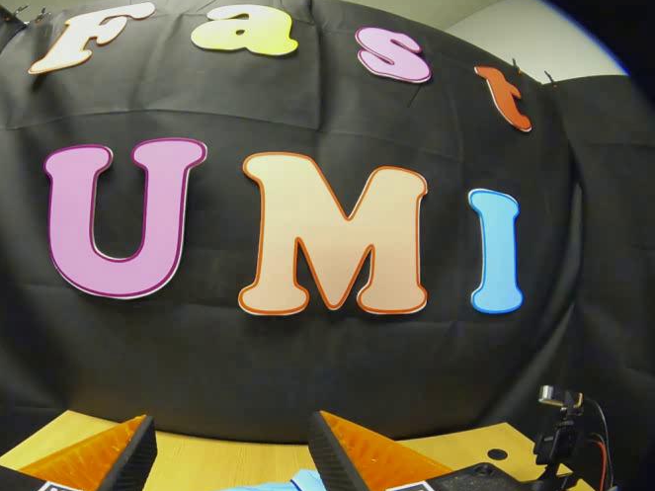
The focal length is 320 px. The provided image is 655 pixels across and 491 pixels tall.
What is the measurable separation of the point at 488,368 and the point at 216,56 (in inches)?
37.80

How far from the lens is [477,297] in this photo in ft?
1.912

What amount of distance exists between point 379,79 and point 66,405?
1.070m

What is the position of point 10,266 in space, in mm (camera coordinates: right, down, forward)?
(-591, 20, 372)

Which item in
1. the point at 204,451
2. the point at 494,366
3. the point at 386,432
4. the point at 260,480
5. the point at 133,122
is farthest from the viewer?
the point at 494,366

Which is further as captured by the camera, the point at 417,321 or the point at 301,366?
the point at 417,321

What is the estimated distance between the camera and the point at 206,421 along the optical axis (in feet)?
1.537

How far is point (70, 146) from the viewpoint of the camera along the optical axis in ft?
1.425

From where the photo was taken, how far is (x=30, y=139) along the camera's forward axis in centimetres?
41.2

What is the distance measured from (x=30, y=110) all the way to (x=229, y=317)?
720 mm

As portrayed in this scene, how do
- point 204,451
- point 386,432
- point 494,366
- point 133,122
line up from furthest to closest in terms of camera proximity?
point 494,366
point 386,432
point 133,122
point 204,451

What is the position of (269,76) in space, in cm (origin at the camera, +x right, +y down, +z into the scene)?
(-8.9, -40.1, 56.3)

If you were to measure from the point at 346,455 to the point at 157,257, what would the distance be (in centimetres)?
45.2

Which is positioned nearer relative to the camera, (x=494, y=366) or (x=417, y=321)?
(x=417, y=321)

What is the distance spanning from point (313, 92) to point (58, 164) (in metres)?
0.525

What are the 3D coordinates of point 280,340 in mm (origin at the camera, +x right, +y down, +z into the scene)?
(-74, 176, 493)

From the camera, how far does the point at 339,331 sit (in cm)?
51.6

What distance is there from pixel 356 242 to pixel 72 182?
52.0 cm

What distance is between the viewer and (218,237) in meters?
0.480

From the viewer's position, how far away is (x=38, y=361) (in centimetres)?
38.3

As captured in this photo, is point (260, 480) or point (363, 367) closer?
point (260, 480)

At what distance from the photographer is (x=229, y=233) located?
1.592ft

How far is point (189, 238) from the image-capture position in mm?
467
